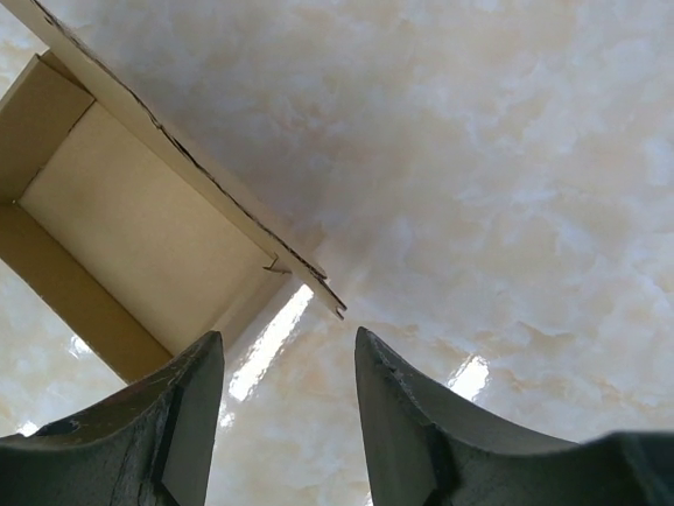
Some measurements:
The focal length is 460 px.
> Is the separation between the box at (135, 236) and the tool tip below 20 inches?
Yes
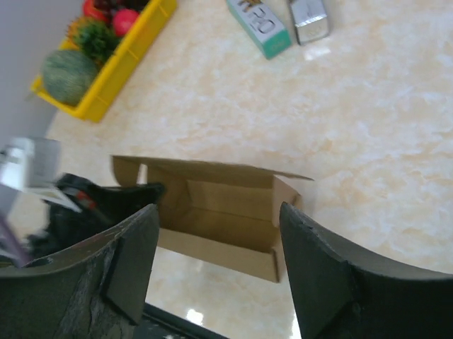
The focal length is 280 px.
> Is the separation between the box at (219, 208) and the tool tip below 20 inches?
Yes
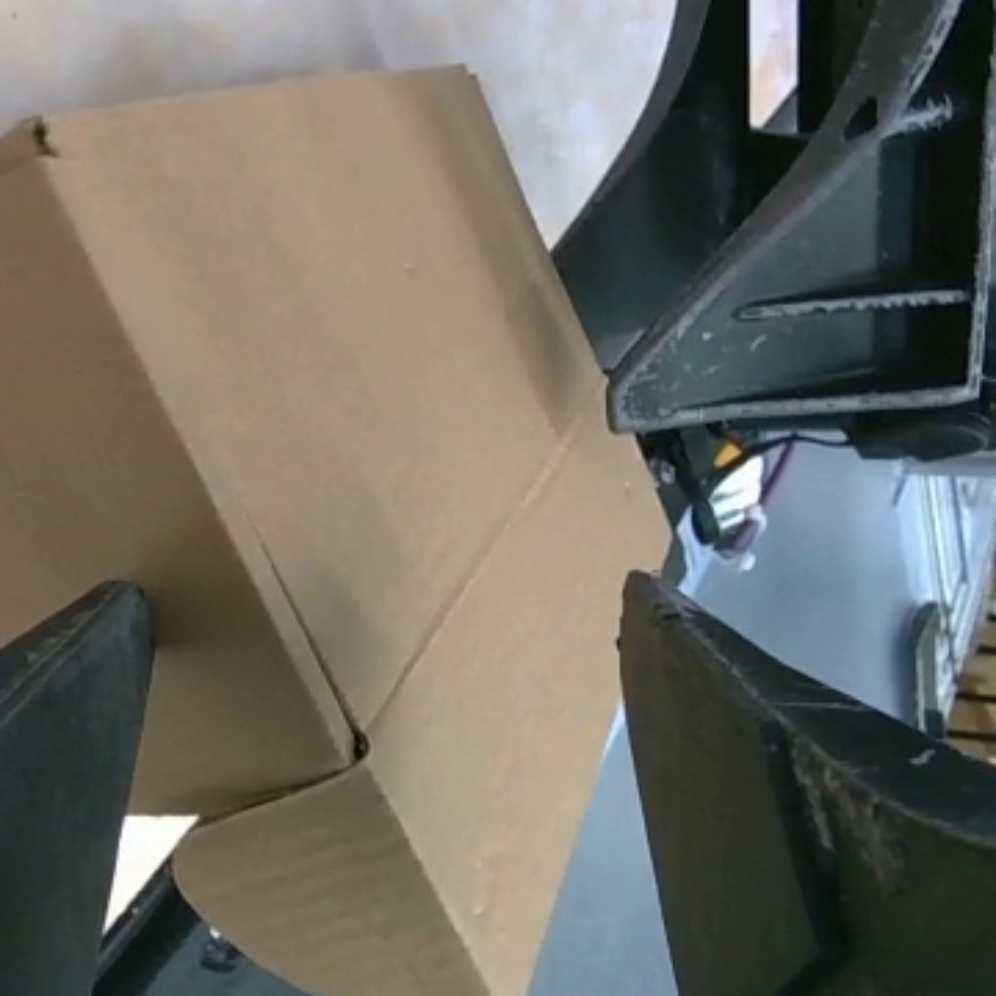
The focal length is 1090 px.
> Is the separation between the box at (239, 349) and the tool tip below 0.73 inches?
No
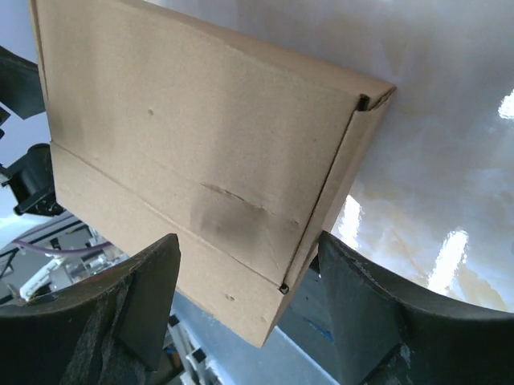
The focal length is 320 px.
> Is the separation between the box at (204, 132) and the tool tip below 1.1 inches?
No
